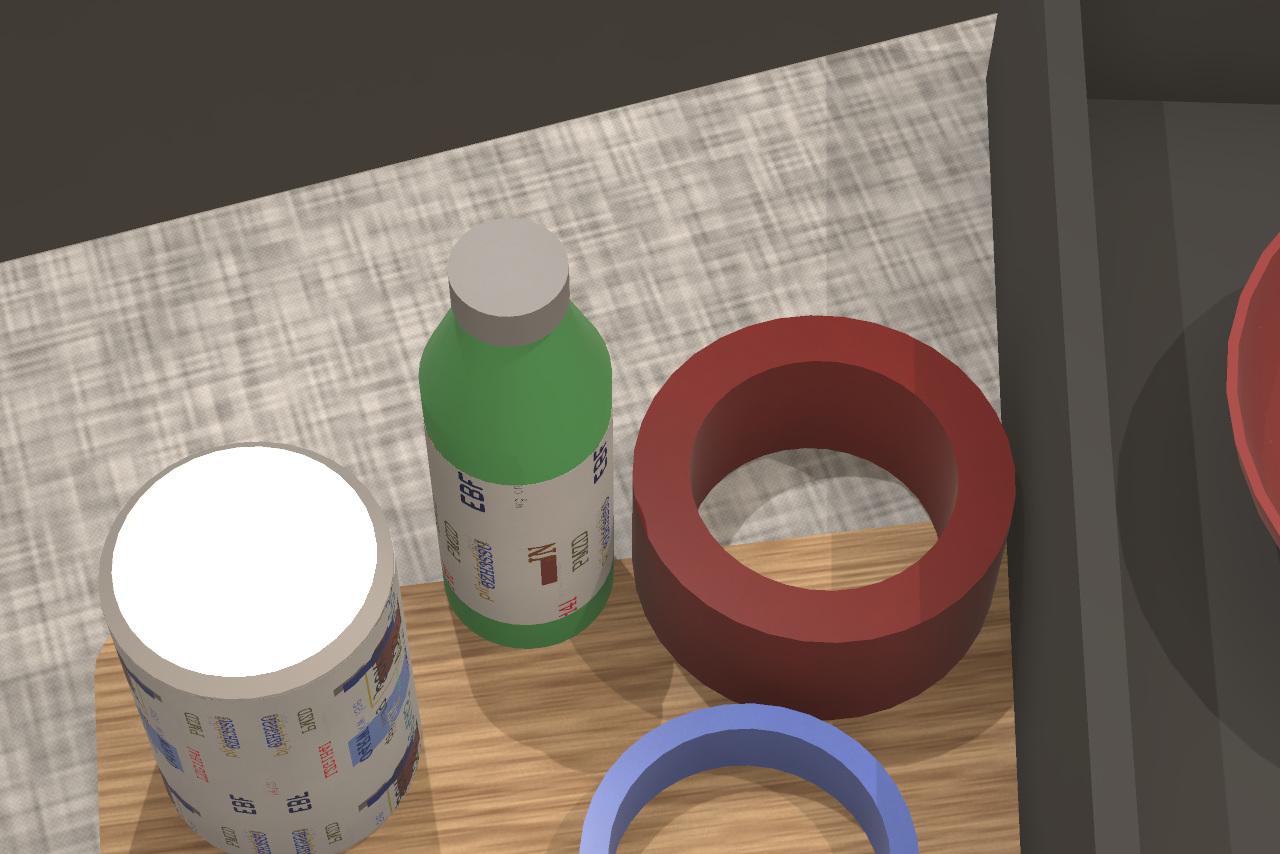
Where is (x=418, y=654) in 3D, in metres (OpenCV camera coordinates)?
(-0.065, 0.066, 0.761)

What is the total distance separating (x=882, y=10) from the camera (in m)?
1.92

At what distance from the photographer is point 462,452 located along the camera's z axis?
0.68 metres

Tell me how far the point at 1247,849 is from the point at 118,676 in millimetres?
325

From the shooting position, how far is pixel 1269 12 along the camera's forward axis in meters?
0.83

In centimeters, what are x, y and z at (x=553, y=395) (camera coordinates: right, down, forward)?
(-2.2, -0.8, 66.4)

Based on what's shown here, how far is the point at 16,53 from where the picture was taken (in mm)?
1893

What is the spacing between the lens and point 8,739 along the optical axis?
2.457ft

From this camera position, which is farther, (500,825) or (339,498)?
(500,825)

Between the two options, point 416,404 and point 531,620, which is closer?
point 531,620

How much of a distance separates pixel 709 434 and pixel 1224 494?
0.523 ft

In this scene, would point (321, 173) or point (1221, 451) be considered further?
point (321, 173)

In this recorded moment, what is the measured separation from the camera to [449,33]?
6.248 ft

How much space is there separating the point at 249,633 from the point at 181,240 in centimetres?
23.7

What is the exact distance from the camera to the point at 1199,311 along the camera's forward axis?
0.82 meters

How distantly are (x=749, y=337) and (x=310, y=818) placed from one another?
18.9 centimetres

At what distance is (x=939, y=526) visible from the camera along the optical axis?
2.551ft
